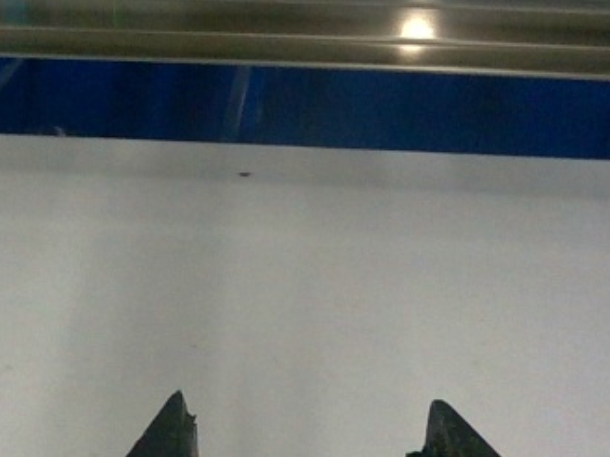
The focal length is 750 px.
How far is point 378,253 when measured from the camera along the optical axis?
1.310 feet

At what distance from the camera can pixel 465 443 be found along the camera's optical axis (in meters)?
0.09

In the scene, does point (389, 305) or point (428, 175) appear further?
point (428, 175)

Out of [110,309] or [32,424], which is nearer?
[32,424]

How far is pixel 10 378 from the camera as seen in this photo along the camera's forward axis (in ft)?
1.08

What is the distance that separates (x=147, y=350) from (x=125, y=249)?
0.07m

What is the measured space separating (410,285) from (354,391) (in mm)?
72

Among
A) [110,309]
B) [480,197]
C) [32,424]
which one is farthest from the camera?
[480,197]

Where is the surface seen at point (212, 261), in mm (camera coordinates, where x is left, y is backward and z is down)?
(48, -388, 17)

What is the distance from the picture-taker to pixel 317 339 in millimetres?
355

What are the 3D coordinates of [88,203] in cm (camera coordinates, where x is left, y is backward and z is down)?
(12.3, -41.8, -1.4)

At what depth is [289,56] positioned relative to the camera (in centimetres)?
36.9

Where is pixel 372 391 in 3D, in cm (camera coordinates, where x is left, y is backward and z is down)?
(-3.0, -33.6, 7.3)

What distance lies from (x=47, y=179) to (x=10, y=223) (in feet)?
0.14

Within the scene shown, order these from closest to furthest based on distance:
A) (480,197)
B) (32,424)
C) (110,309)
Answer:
(32,424)
(110,309)
(480,197)

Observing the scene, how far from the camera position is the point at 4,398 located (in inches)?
12.62

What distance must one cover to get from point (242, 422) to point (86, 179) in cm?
19.0

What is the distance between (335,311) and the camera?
368mm

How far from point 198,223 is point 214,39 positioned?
0.10 metres

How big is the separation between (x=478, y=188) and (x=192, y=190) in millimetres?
165

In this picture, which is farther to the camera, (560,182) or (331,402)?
(560,182)

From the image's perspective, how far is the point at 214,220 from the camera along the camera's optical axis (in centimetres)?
41.0

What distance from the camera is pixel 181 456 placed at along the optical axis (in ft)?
0.27
